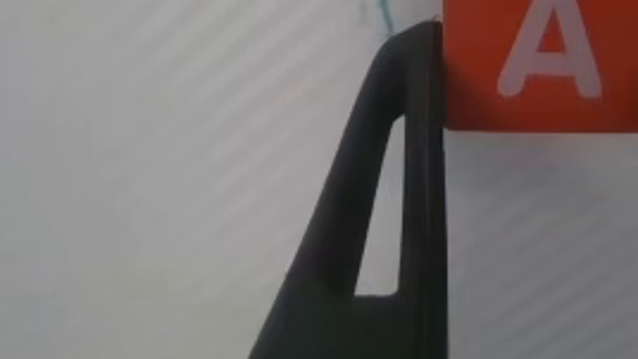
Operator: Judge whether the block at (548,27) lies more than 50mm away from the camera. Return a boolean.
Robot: True
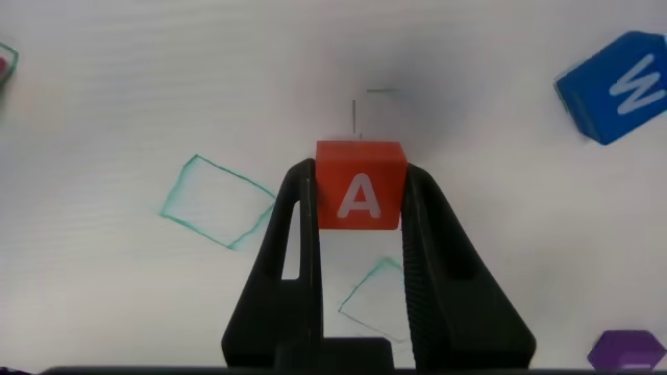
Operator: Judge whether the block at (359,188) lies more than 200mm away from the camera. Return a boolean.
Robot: False
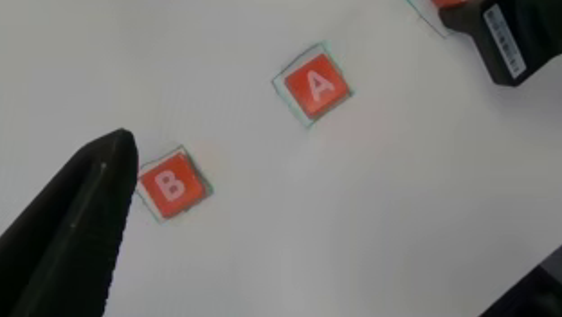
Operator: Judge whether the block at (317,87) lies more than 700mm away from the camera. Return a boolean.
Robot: False
